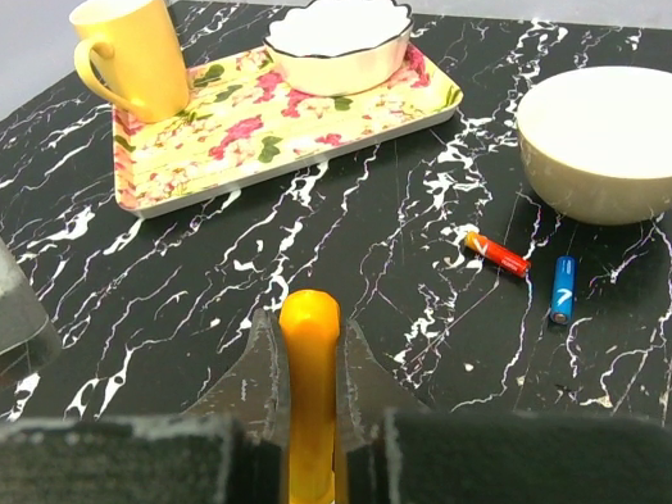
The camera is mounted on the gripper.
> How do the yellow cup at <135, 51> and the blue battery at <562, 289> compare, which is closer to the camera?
The blue battery
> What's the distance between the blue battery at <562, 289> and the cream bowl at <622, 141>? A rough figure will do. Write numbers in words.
One hundred twelve millimetres
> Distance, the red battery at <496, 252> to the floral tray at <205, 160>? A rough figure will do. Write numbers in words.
Two hundred fifty-four millimetres
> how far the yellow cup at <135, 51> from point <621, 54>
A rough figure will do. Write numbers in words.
Four hundred thirty-one millimetres
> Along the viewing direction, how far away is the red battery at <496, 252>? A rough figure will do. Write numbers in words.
Three hundred nine millimetres
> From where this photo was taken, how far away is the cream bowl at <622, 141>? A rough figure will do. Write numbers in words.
Three hundred twenty-one millimetres
